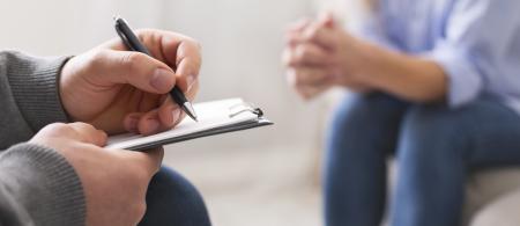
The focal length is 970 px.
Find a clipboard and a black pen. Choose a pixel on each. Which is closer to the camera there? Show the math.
Clipboard: pixel (200, 129), depth ≈ 102.7 cm
Black pen: pixel (142, 49), depth ≈ 114.4 cm
Depths: 102.7 < 114.4
Answer: clipboard
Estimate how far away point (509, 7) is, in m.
1.571
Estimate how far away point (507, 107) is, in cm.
158.8
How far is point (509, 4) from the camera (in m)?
1.570
